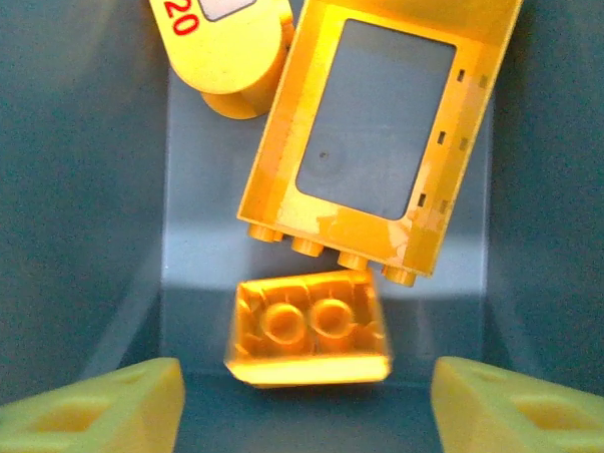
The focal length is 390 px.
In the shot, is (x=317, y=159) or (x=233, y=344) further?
(x=317, y=159)

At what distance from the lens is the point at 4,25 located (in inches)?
3.27

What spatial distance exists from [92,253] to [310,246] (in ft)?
0.22

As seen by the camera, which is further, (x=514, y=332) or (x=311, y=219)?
(x=311, y=219)

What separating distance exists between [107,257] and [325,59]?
0.347 ft

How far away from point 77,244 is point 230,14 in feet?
0.28

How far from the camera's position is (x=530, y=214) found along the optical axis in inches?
4.73

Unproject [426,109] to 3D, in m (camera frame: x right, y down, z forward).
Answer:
(0.048, -0.045, 0.151)

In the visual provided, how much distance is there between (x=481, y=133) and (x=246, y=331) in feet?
0.38

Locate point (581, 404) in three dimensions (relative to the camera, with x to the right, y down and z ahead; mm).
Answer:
(48, 31, 66)

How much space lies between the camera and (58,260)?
0.10 m

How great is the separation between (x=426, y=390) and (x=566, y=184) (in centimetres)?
9.0

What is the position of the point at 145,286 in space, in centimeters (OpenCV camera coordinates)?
(-5.9, 2.2, 14.6)

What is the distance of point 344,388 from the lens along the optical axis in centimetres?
14.7

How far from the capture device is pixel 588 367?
90mm

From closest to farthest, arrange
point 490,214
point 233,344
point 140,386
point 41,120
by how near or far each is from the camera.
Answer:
point 140,386
point 41,120
point 233,344
point 490,214

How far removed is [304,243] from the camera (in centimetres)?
12.8

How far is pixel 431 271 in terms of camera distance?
12.0 centimetres

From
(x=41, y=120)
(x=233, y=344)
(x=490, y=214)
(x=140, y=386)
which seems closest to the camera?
(x=140, y=386)

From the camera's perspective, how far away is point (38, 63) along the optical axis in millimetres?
92

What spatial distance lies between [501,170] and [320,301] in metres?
0.08

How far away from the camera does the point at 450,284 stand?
0.15 meters

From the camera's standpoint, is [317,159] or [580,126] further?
[317,159]
